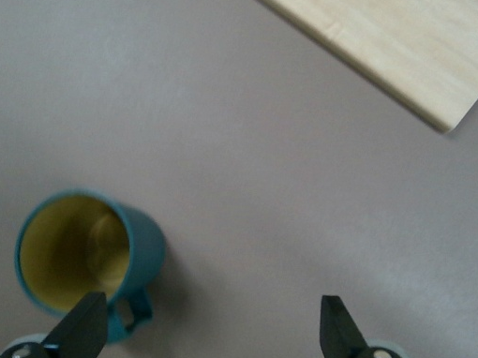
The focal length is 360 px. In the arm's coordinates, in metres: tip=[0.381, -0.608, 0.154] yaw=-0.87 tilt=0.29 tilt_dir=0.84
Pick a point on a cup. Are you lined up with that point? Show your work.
Cup: at (82, 243)
Where the gripper would land: (234, 282)
Offset right in the picture ≈ -0.137 m
Offset up in the picture ≈ 0.037 m
Picture right, in the arm's axes = (cos(yaw), sin(yaw)) = (cos(-0.87), sin(-0.87)) = (0.645, -0.764)
Picture up, in the arm's axes = (-sin(yaw), cos(yaw)) = (0.764, 0.645)
Move = offset right × picture right + offset up × picture up = -0.137 × (0.645, -0.764) + 0.037 × (0.764, 0.645) = (-0.060, 0.129) m
Goal = tip + move = (0.381, -0.608) + (-0.060, 0.129) = (0.321, -0.479) m
Length of the move = √((-0.060)² + 0.129²) = 0.142 m
Lined up (within 0.02 m)? 0.142 ≥ 0.02, so no
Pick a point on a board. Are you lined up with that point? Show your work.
Board: at (428, 22)
Where the gripper would land: (234, 282)
Offset right in the picture ≈ 0.191 m
Offset up in the picture ≈ 0.238 m
Picture right, in the arm's axes = (cos(yaw), sin(yaw)) = (cos(-0.87), sin(-0.87)) = (0.645, -0.764)
Picture up, in the arm's axes = (-sin(yaw), cos(yaw)) = (0.764, 0.645)
Move = offset right × picture right + offset up × picture up = 0.191 × (0.645, -0.764) + 0.238 × (0.764, 0.645) = (0.305, 0.008) m
Goal = tip + move = (0.381, -0.608) + (0.305, 0.008) = (0.686, -0.600) m
Length of the move = √(0.305² + 0.008²) = 0.305 m
Lined up (within 0.02 m)? 0.305 ≥ 0.02, so no
